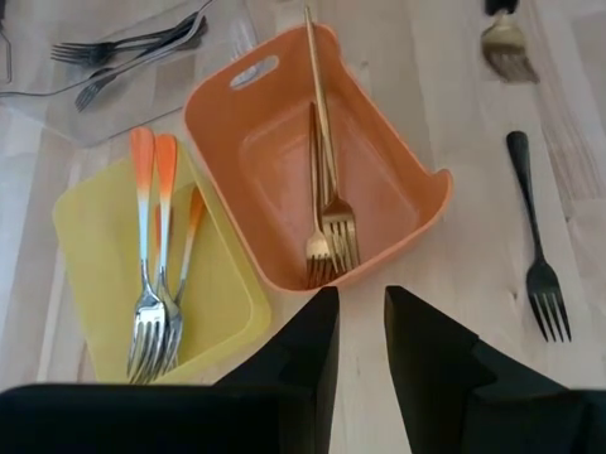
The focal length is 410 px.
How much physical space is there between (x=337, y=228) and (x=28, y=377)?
317mm

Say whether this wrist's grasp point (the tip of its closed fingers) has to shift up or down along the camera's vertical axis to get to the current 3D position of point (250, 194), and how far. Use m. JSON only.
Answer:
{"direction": "up", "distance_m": 0.049}

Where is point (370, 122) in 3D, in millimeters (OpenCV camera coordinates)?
(59, -90, 351)

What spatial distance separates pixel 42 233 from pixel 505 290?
1.468 feet

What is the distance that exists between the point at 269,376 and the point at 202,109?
0.326m

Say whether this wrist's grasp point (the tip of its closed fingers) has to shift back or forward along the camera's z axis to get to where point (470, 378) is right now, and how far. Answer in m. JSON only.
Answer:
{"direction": "back", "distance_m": 0.050}

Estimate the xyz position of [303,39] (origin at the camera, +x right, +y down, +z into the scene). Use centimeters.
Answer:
(0.1, -15.8, 34.6)

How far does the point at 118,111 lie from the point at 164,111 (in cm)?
5.9

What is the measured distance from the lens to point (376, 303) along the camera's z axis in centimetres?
32.9

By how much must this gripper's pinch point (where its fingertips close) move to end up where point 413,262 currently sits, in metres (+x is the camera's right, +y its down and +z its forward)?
(0.076, 0.009, 0.224)

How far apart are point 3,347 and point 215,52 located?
36.7 cm

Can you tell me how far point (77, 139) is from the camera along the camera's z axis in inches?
18.23

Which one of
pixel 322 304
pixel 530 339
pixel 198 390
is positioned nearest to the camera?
pixel 198 390

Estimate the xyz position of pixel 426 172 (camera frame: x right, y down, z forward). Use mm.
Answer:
(91, -41, 299)

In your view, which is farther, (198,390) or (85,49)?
(85,49)

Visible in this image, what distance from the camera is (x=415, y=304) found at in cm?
9.1

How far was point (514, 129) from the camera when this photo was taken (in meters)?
0.348

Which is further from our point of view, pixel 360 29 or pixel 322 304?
pixel 360 29

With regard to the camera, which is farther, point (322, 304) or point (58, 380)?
point (58, 380)

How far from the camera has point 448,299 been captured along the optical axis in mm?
317

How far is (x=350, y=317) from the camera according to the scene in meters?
0.331

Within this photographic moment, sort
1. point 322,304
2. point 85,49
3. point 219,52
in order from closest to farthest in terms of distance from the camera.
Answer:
point 322,304, point 219,52, point 85,49

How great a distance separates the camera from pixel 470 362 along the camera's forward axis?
2.53 inches

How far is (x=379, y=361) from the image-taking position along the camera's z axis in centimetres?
31.5

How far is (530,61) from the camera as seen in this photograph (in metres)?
0.364

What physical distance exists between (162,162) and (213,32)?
0.672 ft

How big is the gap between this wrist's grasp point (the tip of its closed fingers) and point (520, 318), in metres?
0.249
